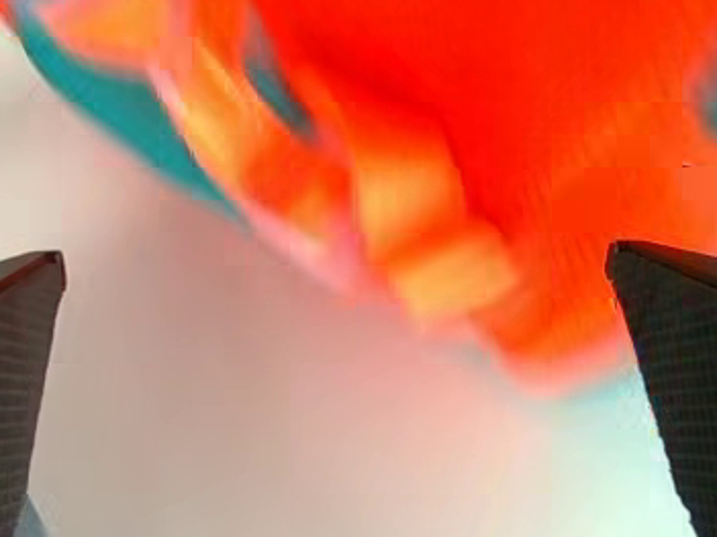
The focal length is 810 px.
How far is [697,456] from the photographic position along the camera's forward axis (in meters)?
0.09

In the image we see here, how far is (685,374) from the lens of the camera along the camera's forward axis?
0.09 m

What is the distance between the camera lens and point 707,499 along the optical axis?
0.09m

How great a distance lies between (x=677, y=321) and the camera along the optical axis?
9.4 centimetres

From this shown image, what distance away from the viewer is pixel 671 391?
0.10m

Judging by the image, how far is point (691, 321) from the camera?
0.297ft
